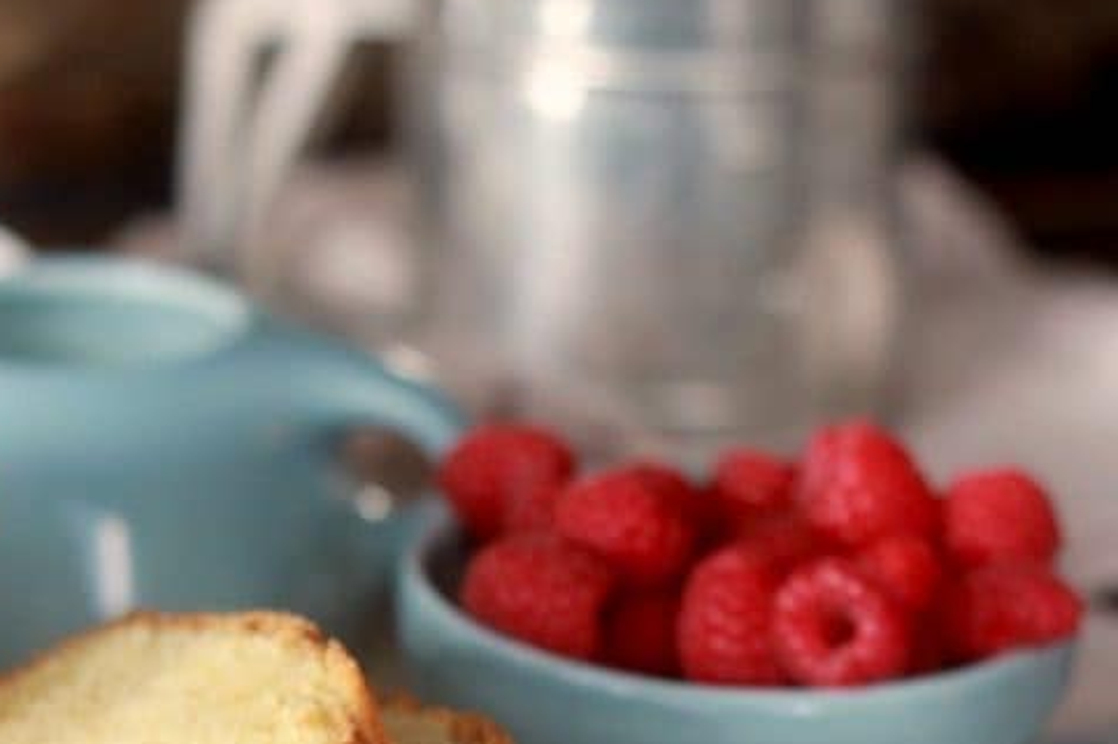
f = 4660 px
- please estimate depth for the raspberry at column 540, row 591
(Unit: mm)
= 787
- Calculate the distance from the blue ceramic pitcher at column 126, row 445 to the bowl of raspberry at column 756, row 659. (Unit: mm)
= 139
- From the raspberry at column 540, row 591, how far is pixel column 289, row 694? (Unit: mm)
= 73
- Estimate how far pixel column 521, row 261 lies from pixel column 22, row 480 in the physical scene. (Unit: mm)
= 240
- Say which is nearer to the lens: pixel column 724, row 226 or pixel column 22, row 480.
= pixel column 22, row 480
